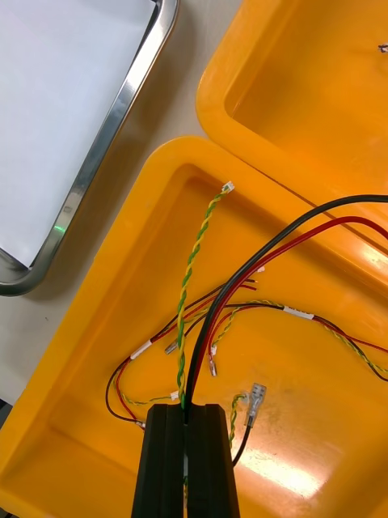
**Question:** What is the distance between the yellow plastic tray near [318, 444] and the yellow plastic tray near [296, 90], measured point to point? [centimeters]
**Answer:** 29.2

